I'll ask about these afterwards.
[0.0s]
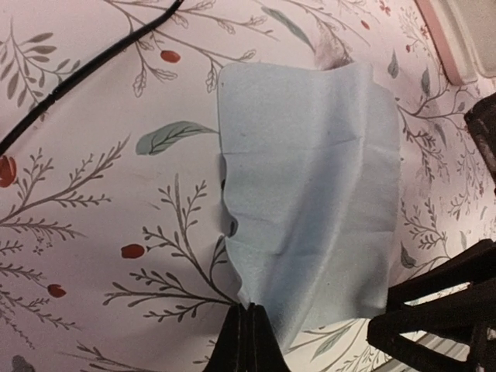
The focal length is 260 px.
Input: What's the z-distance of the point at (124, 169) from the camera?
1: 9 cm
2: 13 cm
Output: 1: 9 cm
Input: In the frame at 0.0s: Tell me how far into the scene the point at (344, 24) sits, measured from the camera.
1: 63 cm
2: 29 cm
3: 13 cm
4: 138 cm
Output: 3: 13 cm
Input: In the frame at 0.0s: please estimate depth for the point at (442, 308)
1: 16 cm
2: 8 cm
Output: 2: 8 cm
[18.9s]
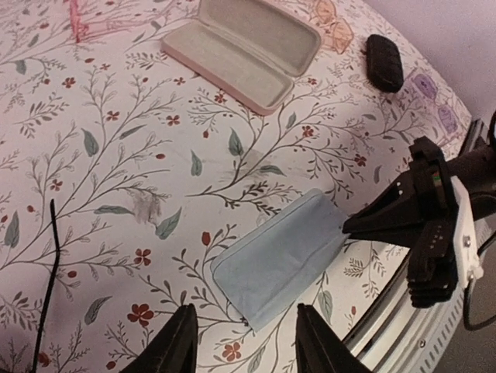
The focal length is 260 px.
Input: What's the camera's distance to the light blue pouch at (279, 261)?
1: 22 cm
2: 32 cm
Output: 1: 22 cm
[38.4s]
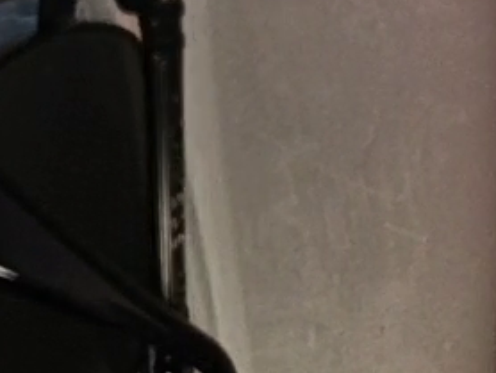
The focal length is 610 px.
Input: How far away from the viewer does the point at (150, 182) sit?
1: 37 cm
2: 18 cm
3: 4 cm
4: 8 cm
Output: 4: 8 cm
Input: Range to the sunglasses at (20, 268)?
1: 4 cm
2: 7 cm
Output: 2: 7 cm
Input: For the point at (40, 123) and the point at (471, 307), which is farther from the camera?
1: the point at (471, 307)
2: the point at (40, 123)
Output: 1: the point at (471, 307)
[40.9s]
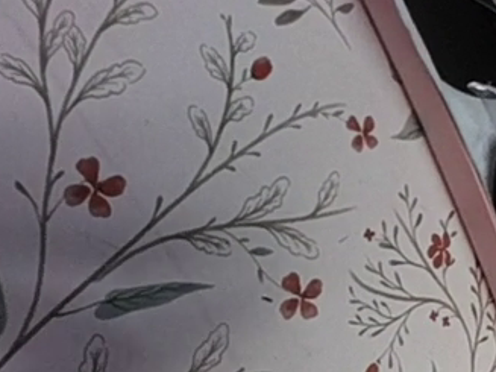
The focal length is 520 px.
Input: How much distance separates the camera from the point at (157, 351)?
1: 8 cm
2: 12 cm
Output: 2: 12 cm
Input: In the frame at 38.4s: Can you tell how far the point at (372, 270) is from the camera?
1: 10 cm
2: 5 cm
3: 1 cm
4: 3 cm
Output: 1: 10 cm
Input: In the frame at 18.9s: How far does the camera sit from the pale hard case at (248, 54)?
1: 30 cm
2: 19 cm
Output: 1: 30 cm
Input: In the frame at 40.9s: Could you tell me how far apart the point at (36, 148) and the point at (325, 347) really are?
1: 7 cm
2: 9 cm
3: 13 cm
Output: 2: 9 cm
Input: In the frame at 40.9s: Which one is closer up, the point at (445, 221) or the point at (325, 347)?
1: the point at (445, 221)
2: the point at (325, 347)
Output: 2: the point at (325, 347)
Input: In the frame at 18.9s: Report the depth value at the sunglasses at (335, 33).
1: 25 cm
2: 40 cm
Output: 2: 40 cm
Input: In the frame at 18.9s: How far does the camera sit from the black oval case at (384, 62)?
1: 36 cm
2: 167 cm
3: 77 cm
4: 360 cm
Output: 1: 36 cm
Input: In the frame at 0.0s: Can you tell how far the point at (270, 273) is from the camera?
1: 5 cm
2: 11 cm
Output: 2: 11 cm
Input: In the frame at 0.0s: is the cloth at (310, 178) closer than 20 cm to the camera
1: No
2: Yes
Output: 2: Yes
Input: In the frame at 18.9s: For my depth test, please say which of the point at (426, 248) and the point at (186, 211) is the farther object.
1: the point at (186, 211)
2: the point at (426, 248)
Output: 1: the point at (186, 211)
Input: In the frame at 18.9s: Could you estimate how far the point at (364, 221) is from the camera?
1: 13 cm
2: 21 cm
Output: 2: 21 cm
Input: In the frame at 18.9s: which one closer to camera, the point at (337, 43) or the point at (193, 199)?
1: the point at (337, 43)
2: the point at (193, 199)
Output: 2: the point at (193, 199)
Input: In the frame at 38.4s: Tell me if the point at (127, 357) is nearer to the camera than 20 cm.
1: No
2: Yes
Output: 2: Yes
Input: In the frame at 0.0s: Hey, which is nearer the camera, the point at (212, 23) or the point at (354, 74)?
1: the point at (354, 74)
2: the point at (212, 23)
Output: 2: the point at (212, 23)
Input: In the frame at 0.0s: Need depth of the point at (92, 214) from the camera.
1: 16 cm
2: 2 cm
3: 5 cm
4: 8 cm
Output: 4: 8 cm
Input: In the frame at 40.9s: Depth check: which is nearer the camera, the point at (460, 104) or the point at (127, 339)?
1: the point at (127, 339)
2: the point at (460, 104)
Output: 1: the point at (127, 339)
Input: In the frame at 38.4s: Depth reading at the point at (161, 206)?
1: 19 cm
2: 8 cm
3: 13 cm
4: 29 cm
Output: 2: 8 cm
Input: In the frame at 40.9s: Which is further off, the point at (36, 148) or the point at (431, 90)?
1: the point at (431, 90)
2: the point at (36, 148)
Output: 1: the point at (431, 90)
